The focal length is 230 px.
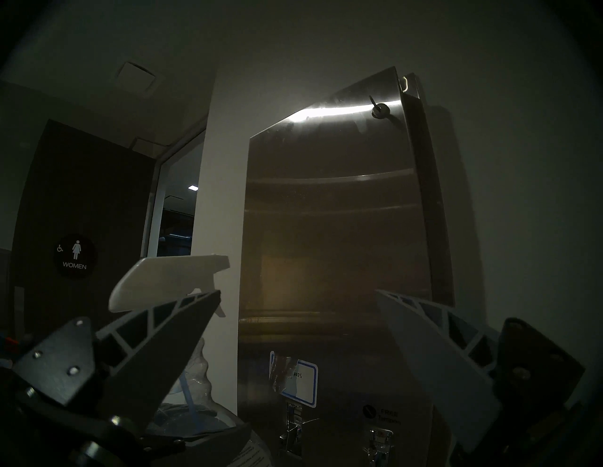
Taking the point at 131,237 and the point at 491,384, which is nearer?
the point at 491,384

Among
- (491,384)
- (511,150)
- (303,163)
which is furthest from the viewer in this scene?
(303,163)

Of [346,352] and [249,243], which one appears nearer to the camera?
[346,352]

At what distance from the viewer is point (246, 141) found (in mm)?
574

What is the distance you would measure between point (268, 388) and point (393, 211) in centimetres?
31.0

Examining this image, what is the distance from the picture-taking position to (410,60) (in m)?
0.340

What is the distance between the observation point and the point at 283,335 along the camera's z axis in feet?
1.068

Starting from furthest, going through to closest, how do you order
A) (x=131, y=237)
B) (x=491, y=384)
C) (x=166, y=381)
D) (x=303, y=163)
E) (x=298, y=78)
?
(x=131, y=237)
(x=298, y=78)
(x=303, y=163)
(x=166, y=381)
(x=491, y=384)

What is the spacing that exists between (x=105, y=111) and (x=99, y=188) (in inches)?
25.34

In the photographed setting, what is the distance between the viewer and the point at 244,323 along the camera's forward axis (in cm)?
37.7

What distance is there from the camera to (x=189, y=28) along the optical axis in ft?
3.498

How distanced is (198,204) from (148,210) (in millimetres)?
1445

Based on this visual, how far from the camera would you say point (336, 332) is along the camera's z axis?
0.278 metres

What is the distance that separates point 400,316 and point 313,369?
0.819 ft

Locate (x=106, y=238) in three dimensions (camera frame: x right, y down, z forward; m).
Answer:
(-1.359, 0.047, 1.465)

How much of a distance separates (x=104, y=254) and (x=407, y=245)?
6.240 feet

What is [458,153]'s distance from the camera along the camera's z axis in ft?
0.918

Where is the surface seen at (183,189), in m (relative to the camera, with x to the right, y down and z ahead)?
(-1.673, -0.623, 3.254)

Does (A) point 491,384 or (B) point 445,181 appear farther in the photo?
(B) point 445,181

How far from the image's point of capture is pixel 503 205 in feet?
0.784

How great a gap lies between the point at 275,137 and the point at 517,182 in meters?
0.377

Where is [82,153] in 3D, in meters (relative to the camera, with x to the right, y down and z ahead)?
(-1.528, -0.557, 1.346)

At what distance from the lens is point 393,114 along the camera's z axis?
0.933 ft
